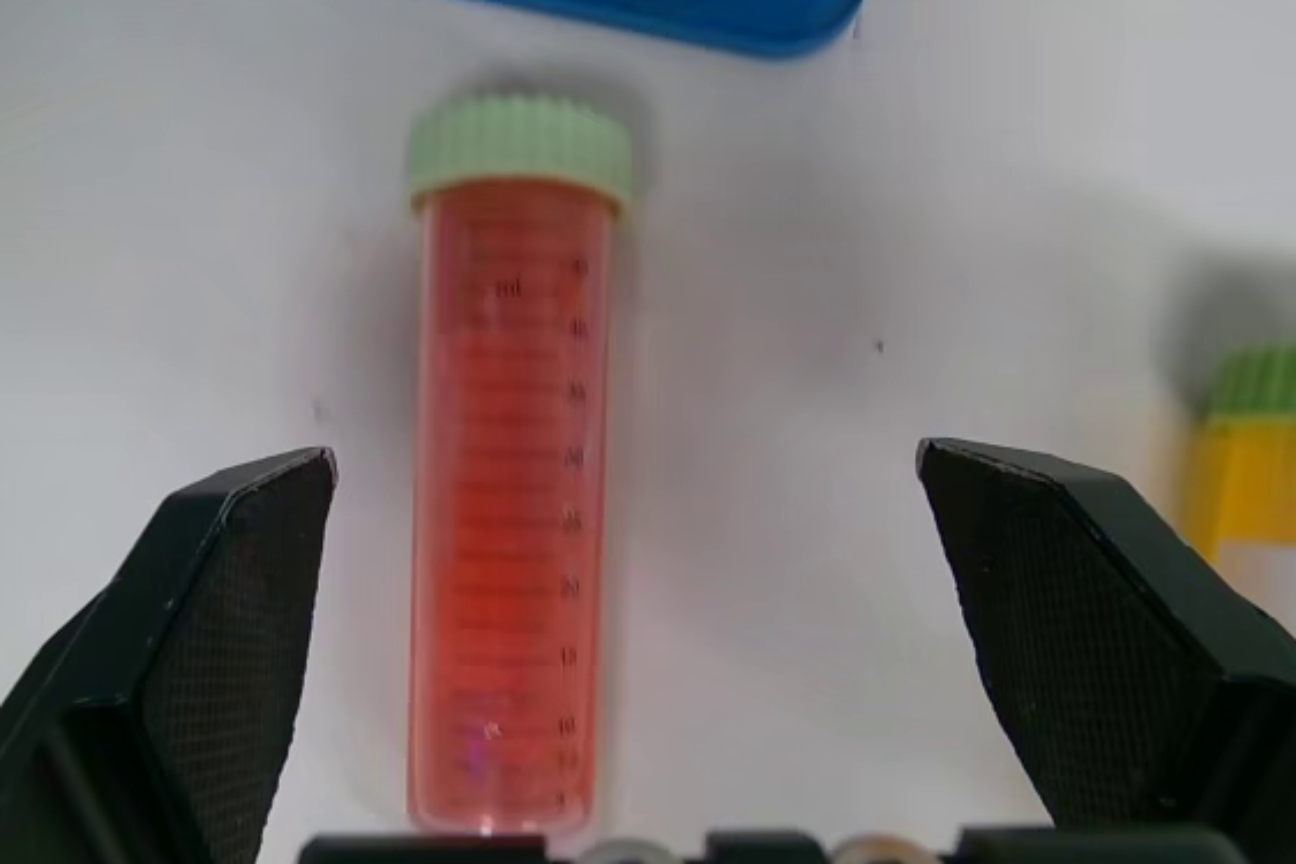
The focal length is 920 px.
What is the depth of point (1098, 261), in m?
0.154
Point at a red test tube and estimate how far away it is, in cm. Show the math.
Position in the image: (513, 514)
Opposite edges: (416, 463), (605, 463)
Apparent size = 605 - 416 = 189 px
Real size ≈ 2.8 cm
Depth = focal length * real size / apparent size = 920 * 2.8 / 189 = 13.6 cm
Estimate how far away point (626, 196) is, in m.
0.135
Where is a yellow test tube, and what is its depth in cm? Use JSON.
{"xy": [1251, 468], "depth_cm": 14.2}
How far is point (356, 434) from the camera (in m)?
0.153
